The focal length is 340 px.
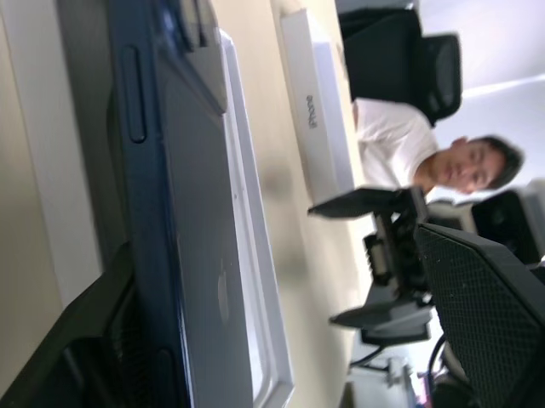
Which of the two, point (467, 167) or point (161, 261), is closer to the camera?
point (161, 261)

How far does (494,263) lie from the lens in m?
0.069

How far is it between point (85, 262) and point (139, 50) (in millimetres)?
65

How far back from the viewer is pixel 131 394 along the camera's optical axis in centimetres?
6.4

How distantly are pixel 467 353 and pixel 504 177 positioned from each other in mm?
1109

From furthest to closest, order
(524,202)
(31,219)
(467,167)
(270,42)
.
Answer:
(467,167)
(270,42)
(524,202)
(31,219)

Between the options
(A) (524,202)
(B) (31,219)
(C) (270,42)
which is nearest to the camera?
(B) (31,219)

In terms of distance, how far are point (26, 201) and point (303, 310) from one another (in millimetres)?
208

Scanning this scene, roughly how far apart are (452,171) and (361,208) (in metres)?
0.943

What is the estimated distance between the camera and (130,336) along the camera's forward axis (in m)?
0.065

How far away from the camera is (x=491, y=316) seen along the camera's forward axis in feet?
0.219

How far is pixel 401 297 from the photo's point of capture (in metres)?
0.208

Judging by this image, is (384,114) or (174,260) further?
(384,114)

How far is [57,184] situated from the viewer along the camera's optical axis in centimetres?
9.3

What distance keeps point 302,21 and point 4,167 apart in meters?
0.281

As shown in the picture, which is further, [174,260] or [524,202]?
[524,202]

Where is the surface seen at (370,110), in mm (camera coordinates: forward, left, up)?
(1050, -305, 298)

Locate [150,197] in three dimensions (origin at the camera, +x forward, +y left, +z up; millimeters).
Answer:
(63, 23, 1)

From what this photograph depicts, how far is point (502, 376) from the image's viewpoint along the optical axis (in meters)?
0.064

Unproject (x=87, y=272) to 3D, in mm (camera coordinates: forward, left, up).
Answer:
(97, 54, -20)

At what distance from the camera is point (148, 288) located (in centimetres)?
6.2

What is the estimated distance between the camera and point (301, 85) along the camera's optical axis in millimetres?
303
